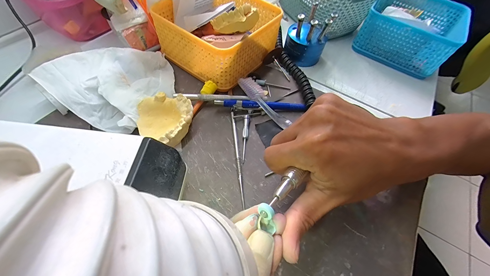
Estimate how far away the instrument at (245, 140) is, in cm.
23.9
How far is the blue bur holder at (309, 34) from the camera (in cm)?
30.9
